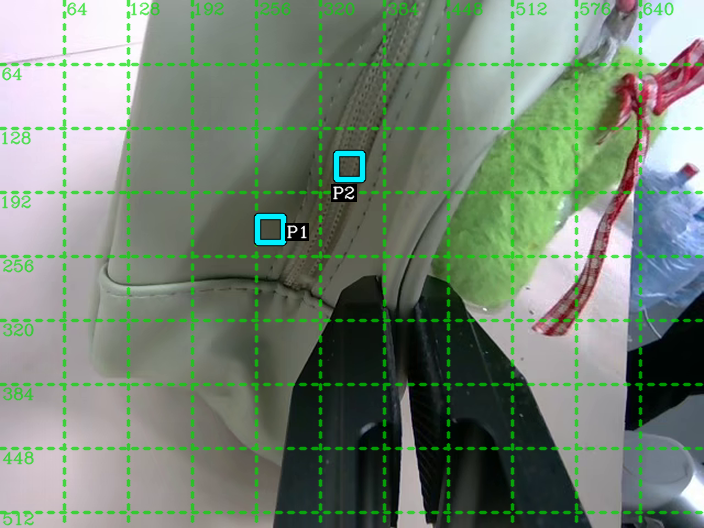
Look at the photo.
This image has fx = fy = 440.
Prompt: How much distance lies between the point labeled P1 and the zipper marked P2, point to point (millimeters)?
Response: approximately 26 millimeters

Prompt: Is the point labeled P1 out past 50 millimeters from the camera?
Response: yes

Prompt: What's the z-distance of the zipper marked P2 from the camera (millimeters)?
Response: approximately 93 millimeters

